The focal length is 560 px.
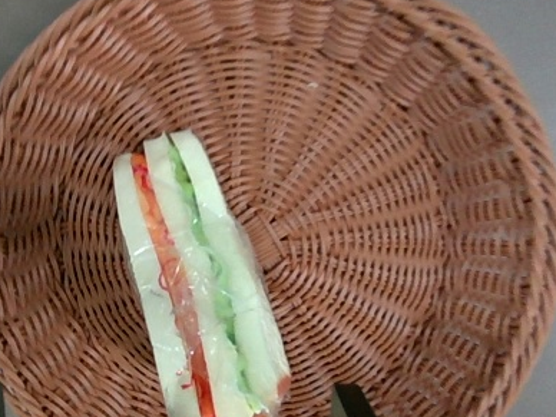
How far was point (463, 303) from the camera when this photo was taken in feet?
1.001

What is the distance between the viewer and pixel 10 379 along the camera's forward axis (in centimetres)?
26.7

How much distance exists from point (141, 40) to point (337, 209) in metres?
0.134

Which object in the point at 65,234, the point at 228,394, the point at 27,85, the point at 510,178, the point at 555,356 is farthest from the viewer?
the point at 555,356

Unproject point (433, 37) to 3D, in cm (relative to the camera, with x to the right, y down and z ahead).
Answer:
(6.8, -7.6, 25.6)

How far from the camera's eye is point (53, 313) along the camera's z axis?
298 millimetres

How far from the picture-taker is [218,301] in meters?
0.228

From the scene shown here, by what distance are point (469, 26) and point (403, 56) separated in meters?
0.032

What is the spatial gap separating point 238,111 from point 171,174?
0.055 metres

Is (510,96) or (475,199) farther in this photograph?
(475,199)

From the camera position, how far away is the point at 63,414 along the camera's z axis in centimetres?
28.2

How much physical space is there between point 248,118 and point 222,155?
0.079 ft

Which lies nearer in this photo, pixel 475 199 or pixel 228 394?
pixel 228 394

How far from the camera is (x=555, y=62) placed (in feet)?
1.047

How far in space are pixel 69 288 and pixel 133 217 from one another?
0.086 m

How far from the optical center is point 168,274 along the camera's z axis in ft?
0.774

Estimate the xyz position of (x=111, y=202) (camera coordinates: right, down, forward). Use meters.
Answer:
(-0.092, -0.003, 0.299)

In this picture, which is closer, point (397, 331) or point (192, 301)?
point (192, 301)

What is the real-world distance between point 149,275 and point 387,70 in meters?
0.157

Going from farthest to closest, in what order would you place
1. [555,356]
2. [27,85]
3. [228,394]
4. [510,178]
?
[555,356], [510,178], [27,85], [228,394]

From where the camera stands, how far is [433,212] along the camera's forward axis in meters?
0.310

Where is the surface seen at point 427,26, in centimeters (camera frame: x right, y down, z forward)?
(6.5, -8.0, 25.4)

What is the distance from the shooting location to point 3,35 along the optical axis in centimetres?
29.6
